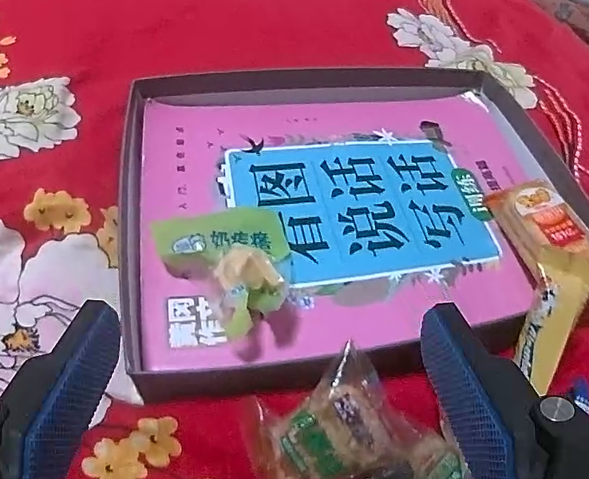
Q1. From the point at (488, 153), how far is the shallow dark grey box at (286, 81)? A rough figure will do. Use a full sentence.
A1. A string stretched from the point at (488, 153) to the shallow dark grey box at (286, 81) would measure 17 centimeters.

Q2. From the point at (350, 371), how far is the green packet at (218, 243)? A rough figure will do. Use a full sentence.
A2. A string stretched from the point at (350, 371) to the green packet at (218, 243) would measure 10 centimeters.

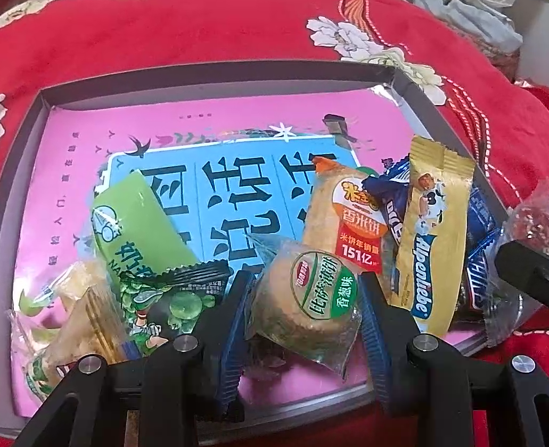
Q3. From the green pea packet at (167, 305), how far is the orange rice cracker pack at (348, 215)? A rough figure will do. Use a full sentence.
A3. A string stretched from the green pea packet at (167, 305) to the orange rice cracker pack at (348, 215) would measure 9 centimeters.

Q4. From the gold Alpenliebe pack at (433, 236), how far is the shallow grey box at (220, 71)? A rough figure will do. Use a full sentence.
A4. A string stretched from the gold Alpenliebe pack at (433, 236) to the shallow grey box at (220, 71) would measure 19 centimeters.

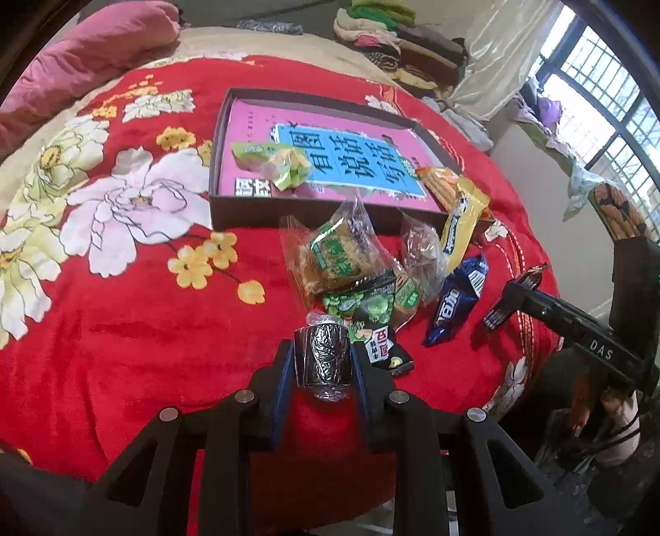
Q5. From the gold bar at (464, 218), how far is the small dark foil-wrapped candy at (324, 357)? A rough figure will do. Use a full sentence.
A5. A string stretched from the gold bar at (464, 218) to the small dark foil-wrapped candy at (324, 357) would measure 17 centimeters.

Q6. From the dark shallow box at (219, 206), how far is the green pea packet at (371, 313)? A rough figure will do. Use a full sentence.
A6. A string stretched from the dark shallow box at (219, 206) to the green pea packet at (371, 313) would measure 12 centimeters.

